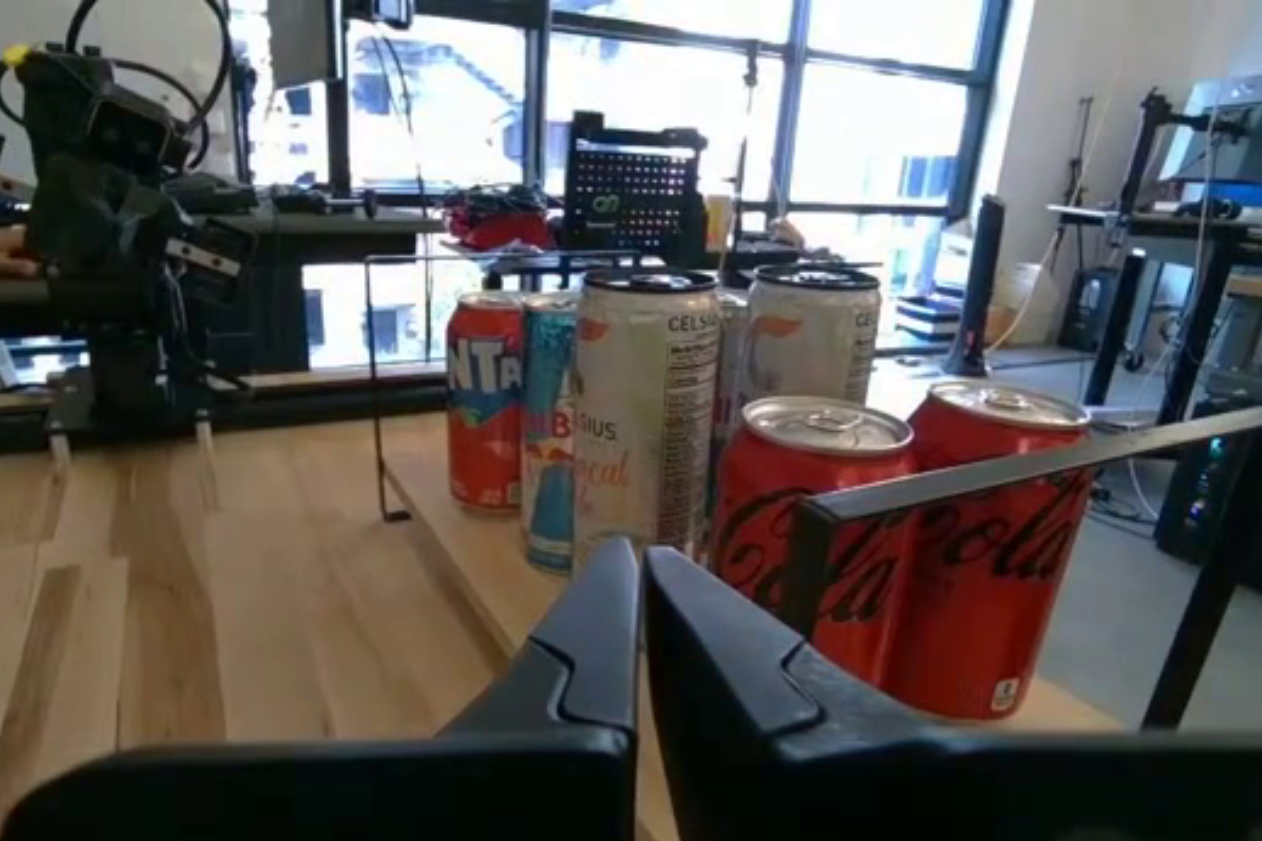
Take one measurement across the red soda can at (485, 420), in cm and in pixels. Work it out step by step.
Real size ≈ 12.2 cm
Edge pixels: (485, 292), (485, 509)
Size in pixels = 509 − 292 = 217 px
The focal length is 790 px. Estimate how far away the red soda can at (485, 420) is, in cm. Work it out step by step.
Depth = focal length × real size ÷ size in pixels = 790 × 12.2 ÷ 217 = 44.4 cm
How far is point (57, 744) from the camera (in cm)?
33.4
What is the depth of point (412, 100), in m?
3.534
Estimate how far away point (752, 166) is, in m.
4.537
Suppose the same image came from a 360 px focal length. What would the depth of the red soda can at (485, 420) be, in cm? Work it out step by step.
Depth = focal length × real size ÷ size in pixels = 360 × 12.2 ÷ 217 = 20.2 cm
